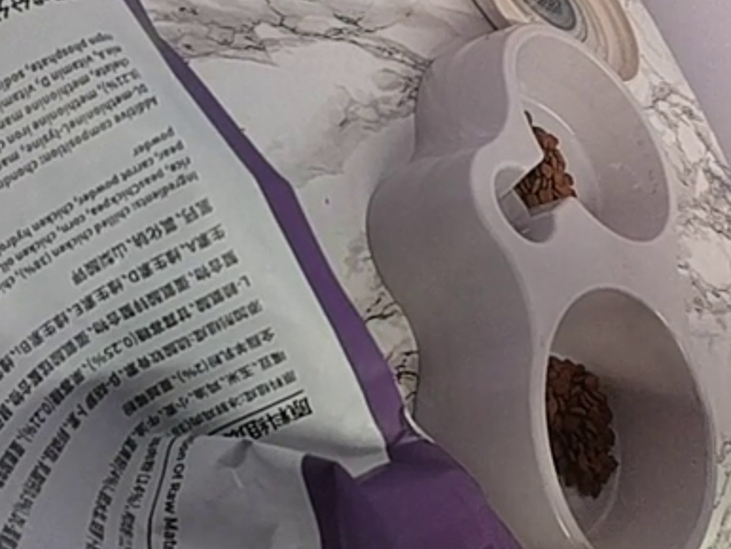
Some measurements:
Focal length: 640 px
please estimate depth for the spot at <506, 453>
approximately 21.0 cm

distance camera the spot at <220, 364>
approximately 11.6 cm

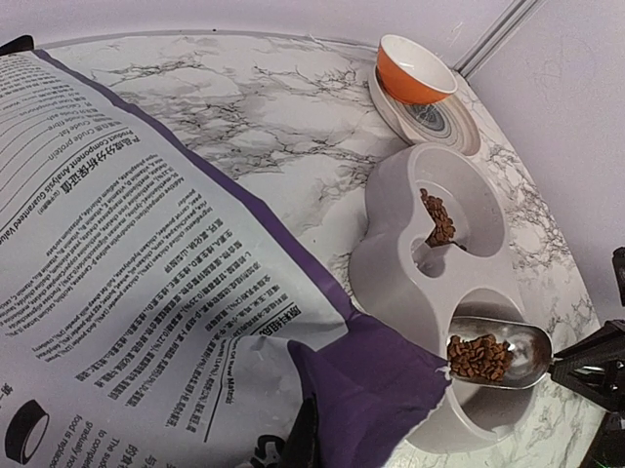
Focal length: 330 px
please estimate depth for the spot at <463, 57>
approximately 60.0 cm

distance camera the spot at <128, 307>
approximately 10.3 cm

